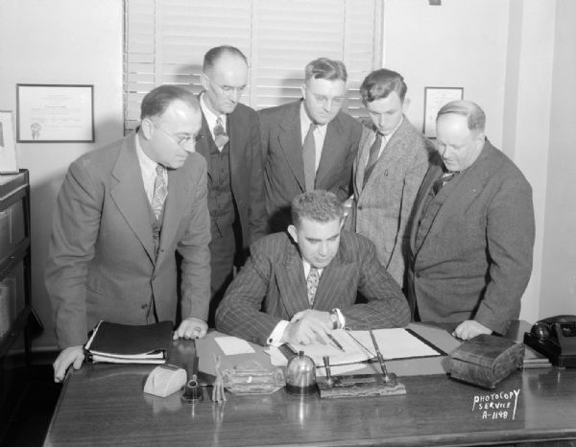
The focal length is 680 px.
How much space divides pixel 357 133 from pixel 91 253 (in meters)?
1.62

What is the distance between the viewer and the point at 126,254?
2477 millimetres

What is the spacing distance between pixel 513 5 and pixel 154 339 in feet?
11.9

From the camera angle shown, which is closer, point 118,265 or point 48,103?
point 118,265

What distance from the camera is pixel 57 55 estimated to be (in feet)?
13.6

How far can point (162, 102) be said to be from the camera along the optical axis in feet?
7.72

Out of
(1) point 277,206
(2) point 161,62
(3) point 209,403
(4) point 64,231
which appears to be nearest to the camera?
(3) point 209,403

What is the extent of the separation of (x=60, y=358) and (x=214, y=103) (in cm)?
150

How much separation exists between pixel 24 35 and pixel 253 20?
1417mm

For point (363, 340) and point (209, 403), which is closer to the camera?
point (209, 403)

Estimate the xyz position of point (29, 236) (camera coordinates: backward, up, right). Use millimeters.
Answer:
(-3953, -75, -1498)

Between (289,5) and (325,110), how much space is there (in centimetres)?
152

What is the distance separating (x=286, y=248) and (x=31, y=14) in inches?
97.1

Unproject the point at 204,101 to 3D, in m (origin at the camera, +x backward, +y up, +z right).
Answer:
(-3.29, 0.59, -0.40)

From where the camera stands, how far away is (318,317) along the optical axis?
2.46m

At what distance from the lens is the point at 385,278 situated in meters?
2.77

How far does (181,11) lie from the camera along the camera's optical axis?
14.3ft

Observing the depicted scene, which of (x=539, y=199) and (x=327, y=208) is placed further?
(x=539, y=199)

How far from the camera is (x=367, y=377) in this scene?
1.99m

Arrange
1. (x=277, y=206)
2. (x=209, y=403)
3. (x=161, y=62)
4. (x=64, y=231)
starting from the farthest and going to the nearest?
1. (x=161, y=62)
2. (x=277, y=206)
3. (x=64, y=231)
4. (x=209, y=403)

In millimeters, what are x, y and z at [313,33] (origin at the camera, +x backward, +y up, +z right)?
(-4559, 1272, 170)

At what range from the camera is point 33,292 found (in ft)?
14.0

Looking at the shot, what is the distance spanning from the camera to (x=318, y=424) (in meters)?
1.74
